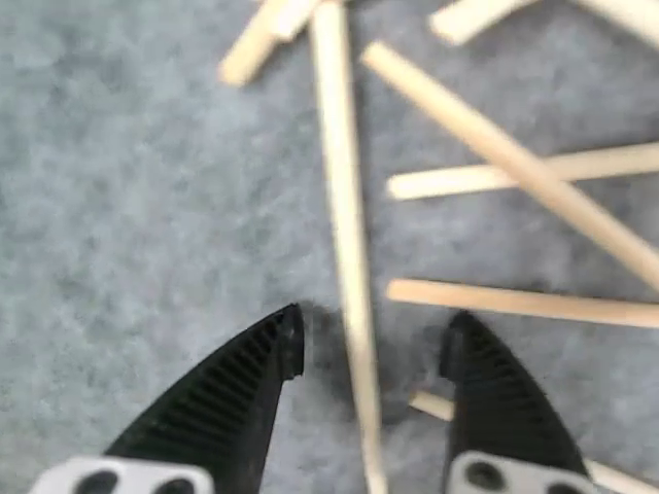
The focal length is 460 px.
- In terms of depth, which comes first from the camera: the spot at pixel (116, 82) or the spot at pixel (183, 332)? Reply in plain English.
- It's the spot at pixel (116, 82).
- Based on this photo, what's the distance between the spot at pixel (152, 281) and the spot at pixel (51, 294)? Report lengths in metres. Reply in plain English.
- About 0.029 metres.
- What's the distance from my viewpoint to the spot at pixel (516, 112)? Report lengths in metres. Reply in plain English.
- 0.094 metres or so.
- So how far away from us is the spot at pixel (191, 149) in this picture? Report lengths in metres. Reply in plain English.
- It's 0.102 metres away.
